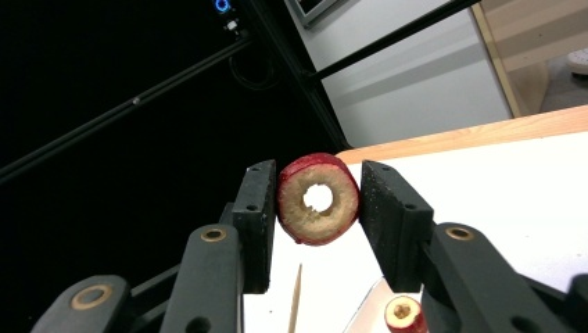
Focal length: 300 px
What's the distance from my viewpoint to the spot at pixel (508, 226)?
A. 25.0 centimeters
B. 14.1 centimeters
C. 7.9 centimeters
A. 25.0 centimeters
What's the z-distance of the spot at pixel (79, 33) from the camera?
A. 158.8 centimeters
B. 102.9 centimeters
B. 102.9 centimeters
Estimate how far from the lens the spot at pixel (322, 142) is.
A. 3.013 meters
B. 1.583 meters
B. 1.583 meters
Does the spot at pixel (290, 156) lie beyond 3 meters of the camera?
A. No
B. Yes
A. No
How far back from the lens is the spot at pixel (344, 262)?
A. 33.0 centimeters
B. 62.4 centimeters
A. 33.0 centimeters
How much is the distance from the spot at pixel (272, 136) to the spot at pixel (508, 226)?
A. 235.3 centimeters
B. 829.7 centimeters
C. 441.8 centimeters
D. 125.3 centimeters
D. 125.3 centimeters
